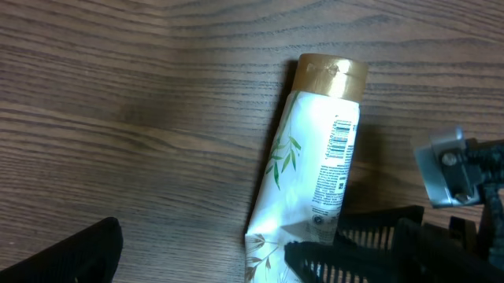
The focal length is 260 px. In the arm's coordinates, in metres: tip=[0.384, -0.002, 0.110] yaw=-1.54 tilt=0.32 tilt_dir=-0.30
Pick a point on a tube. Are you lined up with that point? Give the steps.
Tube: at (300, 199)
Where the gripper would land: (237, 161)
Gap right in the picture ≈ 0.042 m
Gap up in the picture ≈ -0.020 m
Picture right, in the arm's axes = (cos(yaw), sin(yaw)) = (cos(-1.54), sin(-1.54)) = (0.031, -1.000)
Picture up, in the arm's axes = (-sin(yaw), cos(yaw)) = (1.000, 0.031)
Move = gap right * picture right + gap up * picture up = 0.042 * (0.031, -1.000) + (-0.020) * (1.000, 0.031) = (-0.019, -0.043) m
Target = tip + move = (0.384, -0.002) + (-0.019, -0.043) = (0.365, -0.045) m
Distance to move = sqrt((-0.019)^2 + (-0.043)^2) = 0.047 m
Lined up (within 0.02 m)? 0.047 >= 0.02, so no
